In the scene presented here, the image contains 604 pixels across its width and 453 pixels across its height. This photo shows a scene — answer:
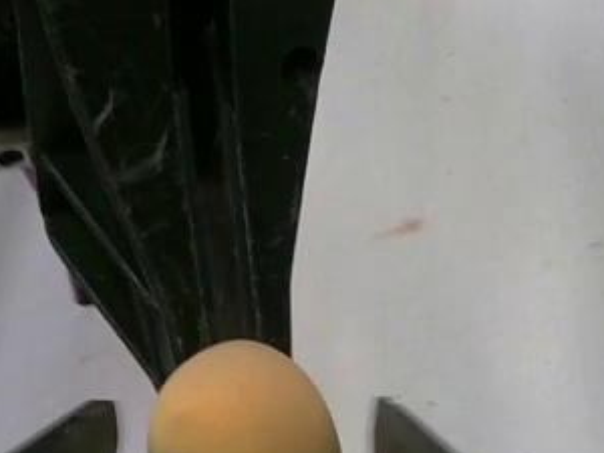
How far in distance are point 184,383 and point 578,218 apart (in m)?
0.301

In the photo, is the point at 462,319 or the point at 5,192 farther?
the point at 5,192

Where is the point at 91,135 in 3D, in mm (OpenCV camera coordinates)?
(-35, -15, 134)

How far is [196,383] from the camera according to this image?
125mm

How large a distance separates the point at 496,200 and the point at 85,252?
0.280 m

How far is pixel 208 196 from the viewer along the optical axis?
15.5 centimetres

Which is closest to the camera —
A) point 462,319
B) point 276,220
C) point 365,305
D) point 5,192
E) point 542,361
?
point 276,220

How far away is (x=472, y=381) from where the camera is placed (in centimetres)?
36.7

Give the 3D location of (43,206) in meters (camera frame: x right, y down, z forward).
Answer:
(-0.059, -0.004, 0.181)

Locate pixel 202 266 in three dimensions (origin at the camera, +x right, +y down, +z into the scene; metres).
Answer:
(-0.018, 0.008, 0.146)

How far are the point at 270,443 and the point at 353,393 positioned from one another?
29.0 centimetres

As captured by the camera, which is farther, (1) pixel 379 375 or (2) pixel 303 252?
(2) pixel 303 252

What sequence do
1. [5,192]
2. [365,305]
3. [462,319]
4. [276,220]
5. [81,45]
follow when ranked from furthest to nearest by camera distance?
1. [5,192]
2. [365,305]
3. [462,319]
4. [276,220]
5. [81,45]

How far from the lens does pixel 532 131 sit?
42.9 centimetres

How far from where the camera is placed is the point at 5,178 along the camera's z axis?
738 mm

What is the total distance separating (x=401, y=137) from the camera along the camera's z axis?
0.480 meters

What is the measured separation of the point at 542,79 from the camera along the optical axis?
17.48 inches

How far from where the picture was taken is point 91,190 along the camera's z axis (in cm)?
16.6

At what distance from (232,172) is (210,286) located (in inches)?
0.86

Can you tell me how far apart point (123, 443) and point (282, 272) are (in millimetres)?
356

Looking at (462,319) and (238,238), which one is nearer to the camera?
(238,238)

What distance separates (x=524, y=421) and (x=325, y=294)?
0.142 meters

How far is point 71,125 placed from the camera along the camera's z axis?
162mm
